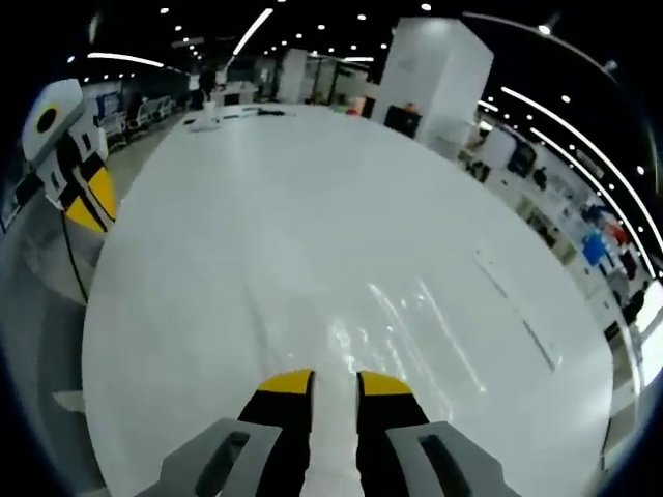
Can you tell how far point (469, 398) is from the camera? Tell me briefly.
The z-distance from the camera to point (469, 398) is 16.2 centimetres.
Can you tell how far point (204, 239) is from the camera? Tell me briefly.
The z-distance from the camera to point (204, 239) is 24.0 centimetres.
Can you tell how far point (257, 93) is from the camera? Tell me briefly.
The z-distance from the camera to point (257, 93) is 351.4 centimetres.
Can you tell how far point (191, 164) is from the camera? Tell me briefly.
The z-distance from the camera to point (191, 164) is 37.8 centimetres.
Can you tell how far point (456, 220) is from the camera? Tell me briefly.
The z-distance from the camera to point (456, 220) is 41.5 centimetres.
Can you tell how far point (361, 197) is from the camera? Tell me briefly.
The z-distance from the camera to point (361, 197) is 38.2 centimetres.
